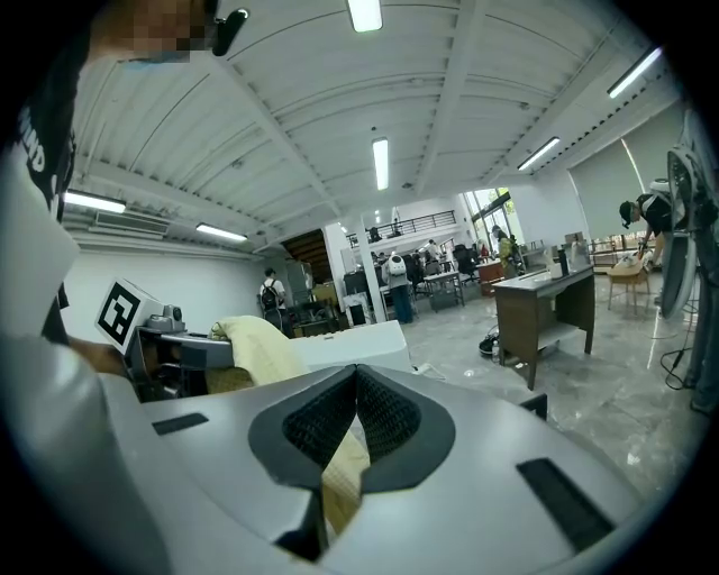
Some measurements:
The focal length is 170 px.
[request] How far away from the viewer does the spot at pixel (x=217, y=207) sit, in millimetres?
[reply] 2263
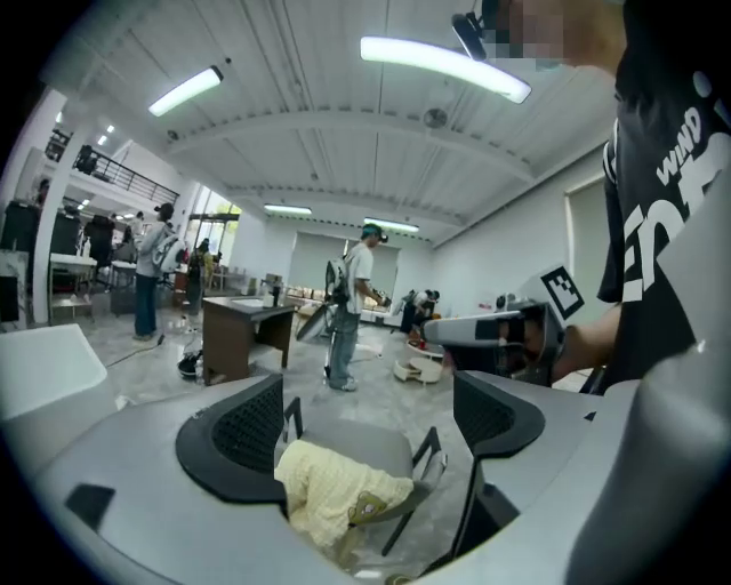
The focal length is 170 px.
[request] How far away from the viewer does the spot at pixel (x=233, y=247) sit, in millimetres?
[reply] 4284
